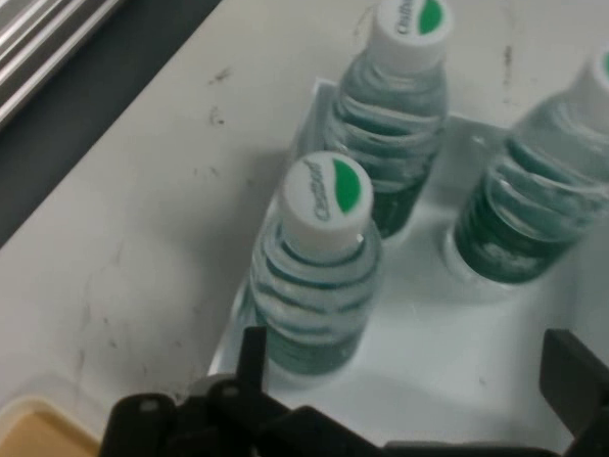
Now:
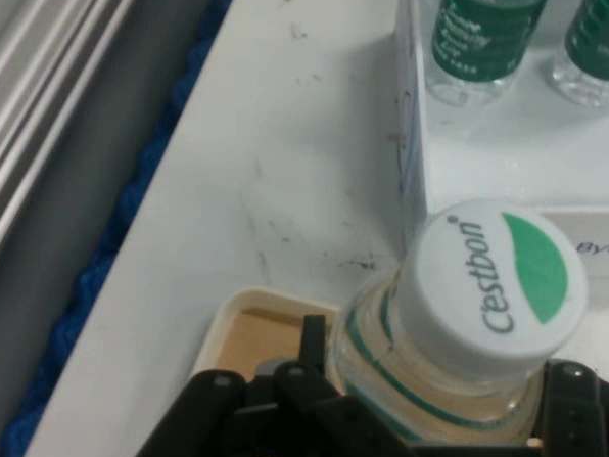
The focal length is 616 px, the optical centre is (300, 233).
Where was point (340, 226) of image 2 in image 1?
[172, 344]
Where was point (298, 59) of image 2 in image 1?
[204, 148]
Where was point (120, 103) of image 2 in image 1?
[65, 116]
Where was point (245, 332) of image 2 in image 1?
[29, 435]
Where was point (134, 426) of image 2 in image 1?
out of view
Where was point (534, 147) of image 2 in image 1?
[398, 315]
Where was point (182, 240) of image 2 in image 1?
[12, 314]
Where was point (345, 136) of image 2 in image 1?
[217, 246]
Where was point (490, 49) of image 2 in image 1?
hidden
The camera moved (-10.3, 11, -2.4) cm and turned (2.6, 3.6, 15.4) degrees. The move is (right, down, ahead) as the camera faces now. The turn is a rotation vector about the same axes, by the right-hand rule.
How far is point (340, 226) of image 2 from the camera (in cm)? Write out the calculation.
Same point in image 1: (172, 344)
Lens distortion: small
Corrected for the turn = (172, 344) rotated by (-2.6, -3.6, -15.4) degrees = (169, 411)
Parallax in y = 411 - 226 = 185 px
Pixels from centre = 411 - 233 = 178 px
Depth = (focal length × move down - pixels from centre × move ahead) / parallax = (616 × 11 - 178 × (-2.4)) / 185 = (6776 - (-427.2)) / 185 = 7203.2 / 185 = 38.9 cm
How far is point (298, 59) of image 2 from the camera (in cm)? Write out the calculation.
Same point in image 1: (204, 148)
Lens distortion: small
Corrected for the turn = (204, 148) rotated by (-2.6, -3.6, -15.4) degrees = (149, 209)
Parallax in y = 209 - 59 = 150 px
Pixels from centre = 209 - 233 = -24 px
Depth = (focal length × move down - pixels from centre × move ahead) / parallax = (616 × 11 - (-24) × (-2.4)) / 150 = (6776 - 57.6) / 150 = 6718.4 / 150 = 44.8 cm
